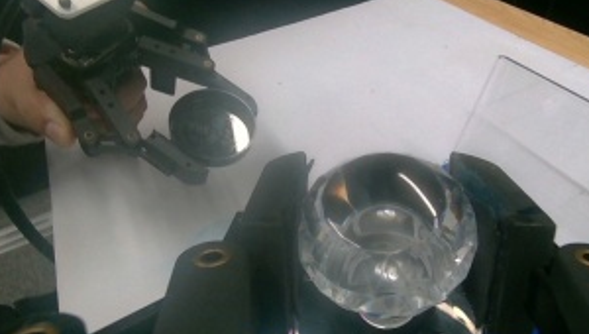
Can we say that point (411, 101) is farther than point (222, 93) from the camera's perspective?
Yes

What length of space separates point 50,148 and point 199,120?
20.3cm

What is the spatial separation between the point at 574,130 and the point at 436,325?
0.200m

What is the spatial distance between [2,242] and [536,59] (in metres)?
1.439

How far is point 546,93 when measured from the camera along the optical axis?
0.239 m

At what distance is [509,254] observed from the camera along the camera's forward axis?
0.070 m

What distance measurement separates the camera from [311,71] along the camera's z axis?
0.455 metres

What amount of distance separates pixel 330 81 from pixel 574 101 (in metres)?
0.249

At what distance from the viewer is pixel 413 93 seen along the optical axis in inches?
15.92

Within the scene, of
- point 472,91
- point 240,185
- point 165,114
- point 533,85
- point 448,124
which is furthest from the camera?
point 165,114

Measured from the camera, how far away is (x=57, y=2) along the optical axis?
8.66 inches

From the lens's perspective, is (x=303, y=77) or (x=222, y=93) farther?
(x=303, y=77)

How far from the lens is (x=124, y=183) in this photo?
35.7 cm

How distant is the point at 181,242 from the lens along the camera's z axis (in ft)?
0.991

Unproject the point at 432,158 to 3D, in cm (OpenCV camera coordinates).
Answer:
(11.2, -0.7, 33.3)

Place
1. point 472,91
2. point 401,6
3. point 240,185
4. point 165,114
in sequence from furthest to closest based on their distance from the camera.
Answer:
point 401,6 → point 165,114 → point 472,91 → point 240,185

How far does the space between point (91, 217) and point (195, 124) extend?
0.124m

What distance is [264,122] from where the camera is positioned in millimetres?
396

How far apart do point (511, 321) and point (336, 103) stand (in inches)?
13.54

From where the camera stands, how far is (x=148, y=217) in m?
0.325

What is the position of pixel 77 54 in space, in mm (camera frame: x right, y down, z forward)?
(-124, -65, 263)

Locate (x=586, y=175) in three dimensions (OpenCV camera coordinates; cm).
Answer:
(16.7, 0.5, 22.5)
